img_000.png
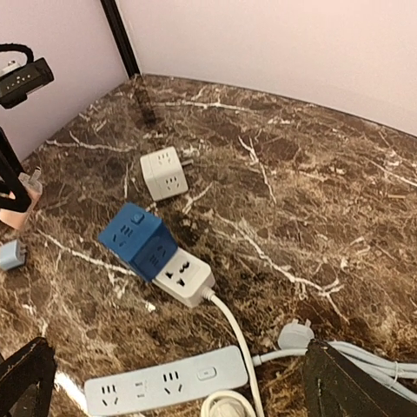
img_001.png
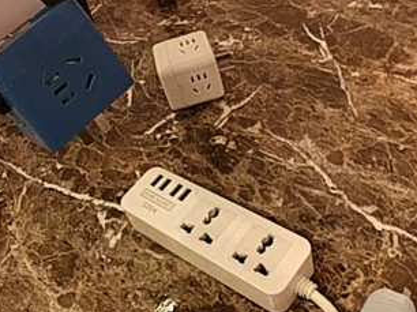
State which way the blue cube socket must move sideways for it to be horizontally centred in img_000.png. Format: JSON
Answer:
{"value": "right"}
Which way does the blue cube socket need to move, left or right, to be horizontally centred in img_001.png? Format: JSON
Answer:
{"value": "right"}
